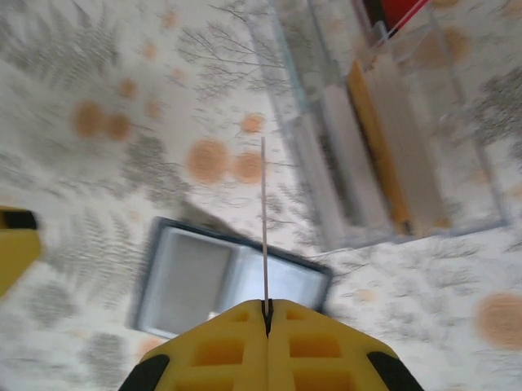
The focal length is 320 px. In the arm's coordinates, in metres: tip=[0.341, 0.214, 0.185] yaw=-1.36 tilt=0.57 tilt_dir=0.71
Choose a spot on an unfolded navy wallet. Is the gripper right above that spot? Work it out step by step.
Unfolded navy wallet: at (189, 277)
Where the gripper would land: (327, 250)
Error right in the picture ≈ -0.116 m
Error up in the picture ≈ -0.023 m
Picture right, in the arm's axes = (cos(yaw), sin(yaw)) = (cos(-1.36), sin(-1.36)) = (0.209, -0.978)
Picture up, in the arm's axes = (-sin(yaw), cos(yaw)) = (0.978, 0.209)
Move = error right × picture right + error up × picture up = -0.116 × (0.209, -0.978) + (-0.023) × (0.978, 0.209) = (-0.047, 0.109) m
Goal = tip + move = (0.341, 0.214) + (-0.047, 0.109) = (0.294, 0.323) m
Distance to move = √((-0.047)² + 0.109²) = 0.119 m
Lined up (within 0.02 m)? 0.119 ≥ 0.02, so no
